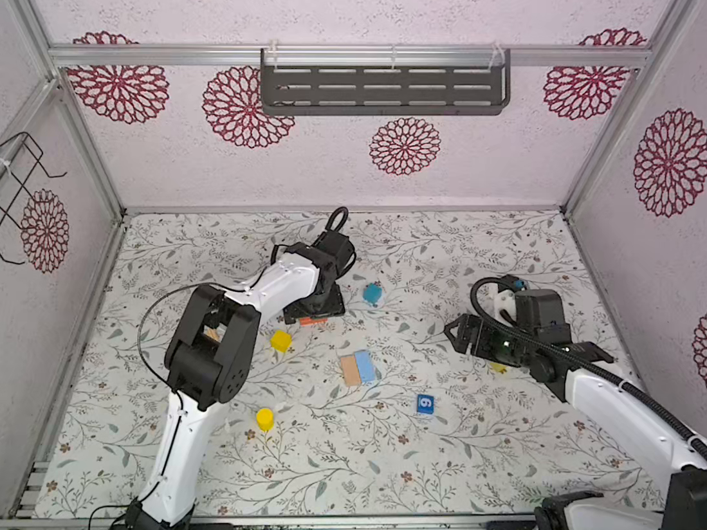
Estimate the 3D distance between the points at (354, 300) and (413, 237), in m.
0.245
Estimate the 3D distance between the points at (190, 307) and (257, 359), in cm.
40.0
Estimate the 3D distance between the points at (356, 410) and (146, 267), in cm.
58.8
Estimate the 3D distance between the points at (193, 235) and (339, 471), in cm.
65.6
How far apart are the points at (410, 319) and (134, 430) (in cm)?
58.5
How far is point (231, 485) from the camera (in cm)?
82.0
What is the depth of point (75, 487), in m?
0.817
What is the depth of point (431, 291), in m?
1.080
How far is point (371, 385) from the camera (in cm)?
93.6
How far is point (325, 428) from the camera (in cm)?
88.3
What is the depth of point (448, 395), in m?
0.922
